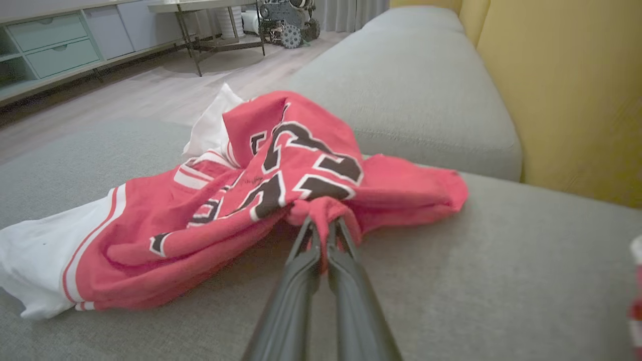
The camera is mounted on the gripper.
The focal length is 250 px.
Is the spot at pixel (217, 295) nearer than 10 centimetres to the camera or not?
No
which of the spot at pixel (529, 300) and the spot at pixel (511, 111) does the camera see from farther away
spot at pixel (511, 111)
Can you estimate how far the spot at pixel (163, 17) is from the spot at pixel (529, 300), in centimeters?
278.6
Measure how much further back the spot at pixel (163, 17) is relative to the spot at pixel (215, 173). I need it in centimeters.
170.5
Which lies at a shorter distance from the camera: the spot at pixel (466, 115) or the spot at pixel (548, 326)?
spot at pixel (548, 326)
